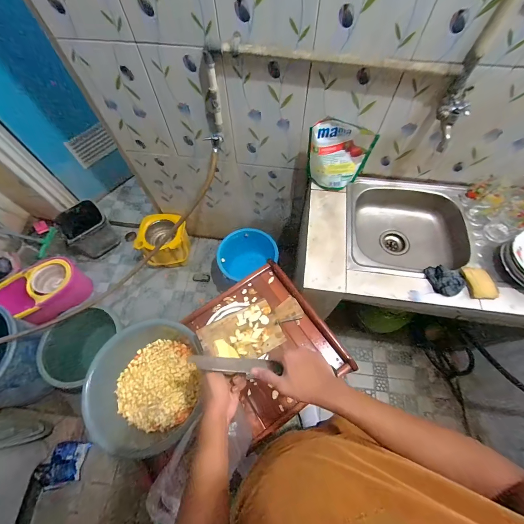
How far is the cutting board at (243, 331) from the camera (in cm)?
64.0
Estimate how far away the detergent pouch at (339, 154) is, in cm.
86.9
